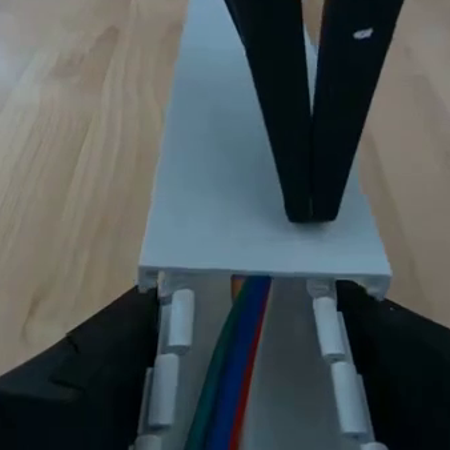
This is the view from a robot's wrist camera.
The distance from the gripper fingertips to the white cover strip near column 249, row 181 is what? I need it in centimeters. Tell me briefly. 3.0 cm in a straight line.
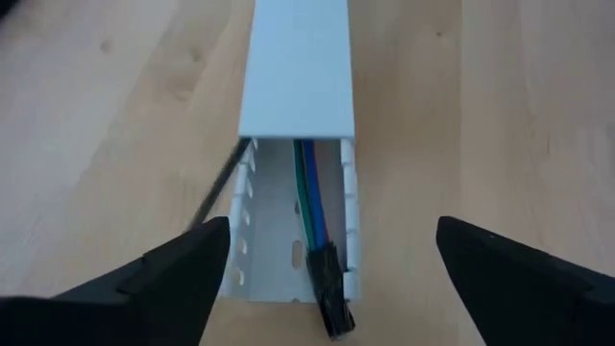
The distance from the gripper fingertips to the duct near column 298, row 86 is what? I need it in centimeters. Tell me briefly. 7.2 cm in a straight line.
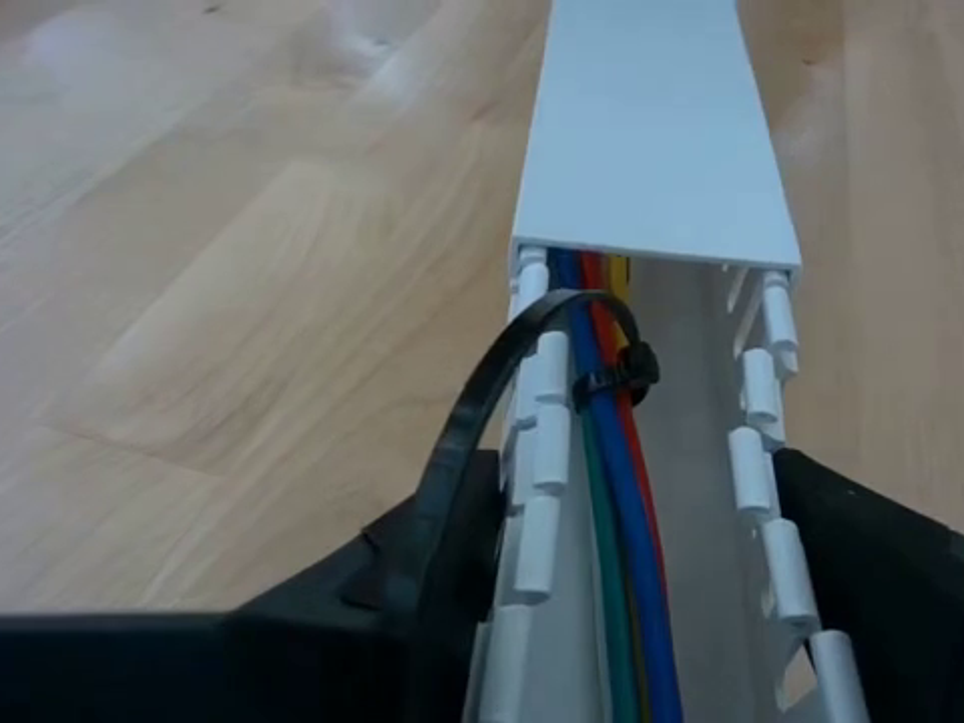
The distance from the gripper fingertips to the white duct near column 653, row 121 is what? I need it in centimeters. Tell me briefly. 7.7 cm in a straight line.
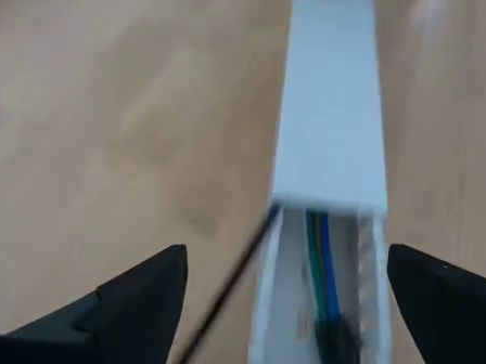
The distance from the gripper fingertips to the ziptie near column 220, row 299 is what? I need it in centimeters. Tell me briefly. 7.6 cm in a straight line.
